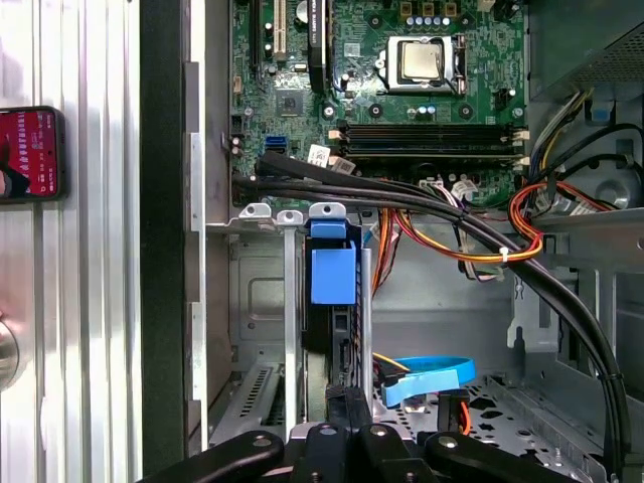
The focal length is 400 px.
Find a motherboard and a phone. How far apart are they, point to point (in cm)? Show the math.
Motherboard: at (406, 91), depth ≈ 32.4 cm
Phone: at (32, 131), depth ≈ 33.0 cm
Difference across the image ≈ 31.3 cm
Depth difference = 33.0 - 32.4 = 0.6 cm
Total distance = sqrt(difference across the image^2 + depth difference^2) = sqrt(31.3^2 + 0.6^2) = 31.3 cm
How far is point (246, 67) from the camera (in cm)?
32.7
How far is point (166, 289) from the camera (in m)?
0.172
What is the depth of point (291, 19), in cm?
32.5
